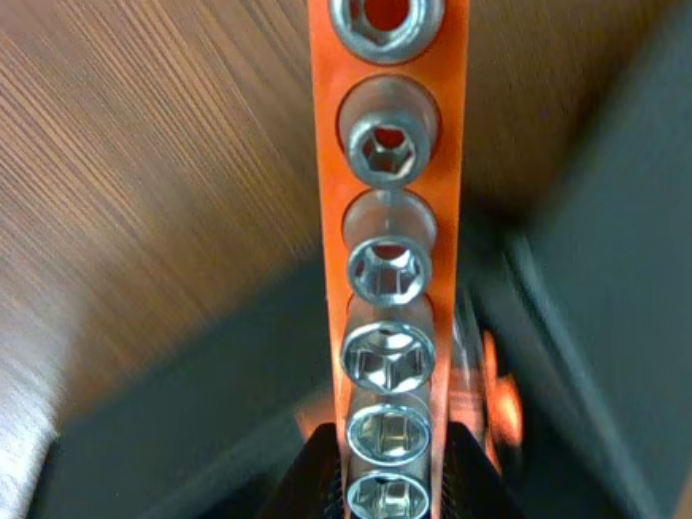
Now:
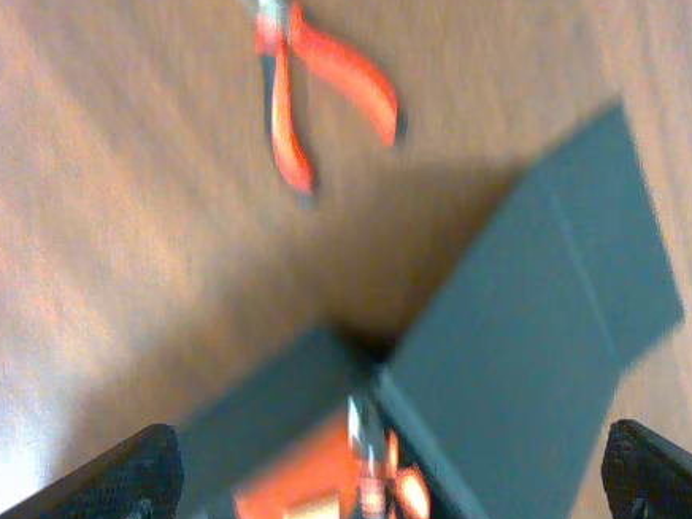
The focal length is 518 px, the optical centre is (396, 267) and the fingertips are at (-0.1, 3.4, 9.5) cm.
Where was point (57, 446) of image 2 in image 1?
[65, 351]
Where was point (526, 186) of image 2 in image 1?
out of view
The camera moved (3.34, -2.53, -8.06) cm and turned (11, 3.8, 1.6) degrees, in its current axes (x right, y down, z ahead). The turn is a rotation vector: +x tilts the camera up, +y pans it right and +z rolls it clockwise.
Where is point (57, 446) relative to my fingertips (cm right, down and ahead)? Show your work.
Same point in image 1: (65, 351)
Lens distortion: small
Corrected for the turn = (65, 351) rotated by (-11, -3.8, -1.6) degrees = (-2, 476)
Shift in x = -2 − 57 = -59 px
Pixels from centre = -2 − 396 = -398 px
Depth = (focal length × move right − pixels from centre × move ahead) / shift = (518 × 3.34 − (-398) × (-8.06)) / (-59) = (1730.12 − 3207.88) / (-59) = -1477.76 / (-59) = 25.0 cm
Right of the camera ≈ -16.6 cm
Down from the camera ≈ 8.8 cm
From the fingertips = (right, down, depth) − fingertips = (-16.6, 8.8, 25.0) − (-0.1, 3.4, 9.5) = (-16.5, 5.4, 15.5) cm
If I closed now, would that point be between the fingertips? no
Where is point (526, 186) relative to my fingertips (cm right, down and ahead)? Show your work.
Same point in image 1: out of view, so can't triangulate
Depth by eye ≈ 32.7 cm
Right of the camera = (x − centre x) × depth / focal length = (526 − 396) × 32.7 / 518 = 8.2 cm
Down from the camera = (y − centre y) × depth / focal length = (186 − 267) × 32.7 / 518 = -5.1 cm
From the fingertips = (right, down, depth) − fingertips = (8.2, -5.1, 32.7) − (-0.1, 3.4, 9.5) = (8.3, -8.5, 23.2) cm
If I closed now, would that point be between the fingertips? no
